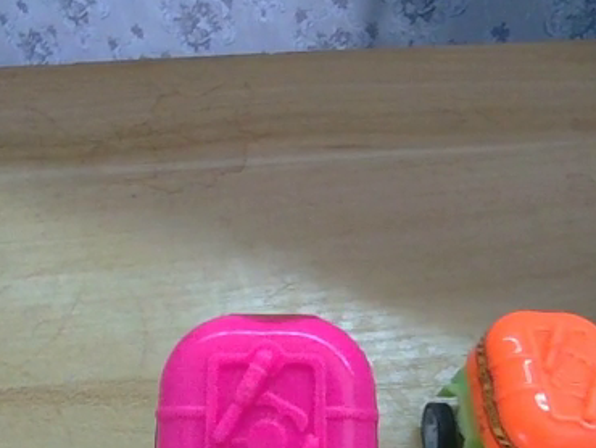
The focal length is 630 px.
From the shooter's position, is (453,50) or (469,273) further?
(453,50)

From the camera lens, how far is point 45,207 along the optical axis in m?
0.176

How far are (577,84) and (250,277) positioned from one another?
0.135 m

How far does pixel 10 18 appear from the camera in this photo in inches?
23.26

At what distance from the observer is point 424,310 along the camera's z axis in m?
0.161

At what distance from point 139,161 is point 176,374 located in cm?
13.1

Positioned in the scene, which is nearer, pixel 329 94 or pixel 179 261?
pixel 179 261

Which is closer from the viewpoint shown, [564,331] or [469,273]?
[564,331]

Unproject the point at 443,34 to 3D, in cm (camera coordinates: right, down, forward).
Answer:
(10.5, -13.6, 47.8)

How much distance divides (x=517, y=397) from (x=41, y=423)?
101 millimetres

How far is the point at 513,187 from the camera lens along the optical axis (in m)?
0.190

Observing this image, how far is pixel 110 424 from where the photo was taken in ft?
0.446

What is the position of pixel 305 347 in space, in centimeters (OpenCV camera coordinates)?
(0.1, 1.4, 6.9)

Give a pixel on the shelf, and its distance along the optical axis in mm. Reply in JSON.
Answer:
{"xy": [63, 219], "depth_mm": 174}

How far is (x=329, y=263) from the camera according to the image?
0.554 feet

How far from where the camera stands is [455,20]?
0.468 meters

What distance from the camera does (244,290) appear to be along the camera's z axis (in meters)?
0.161

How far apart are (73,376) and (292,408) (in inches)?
3.75
